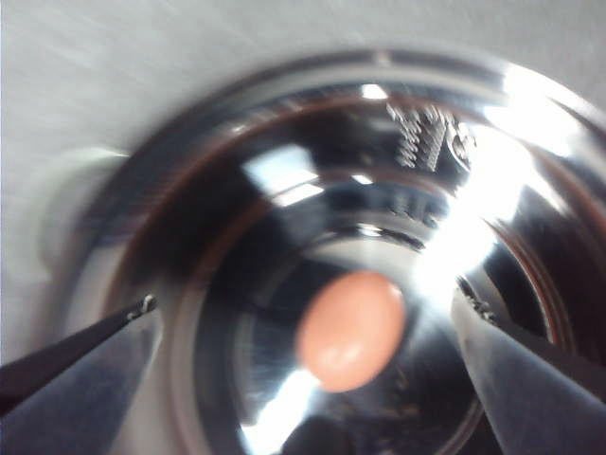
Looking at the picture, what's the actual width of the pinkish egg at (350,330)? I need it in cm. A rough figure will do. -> 5 cm
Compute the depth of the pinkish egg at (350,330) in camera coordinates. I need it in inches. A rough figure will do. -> 7 in
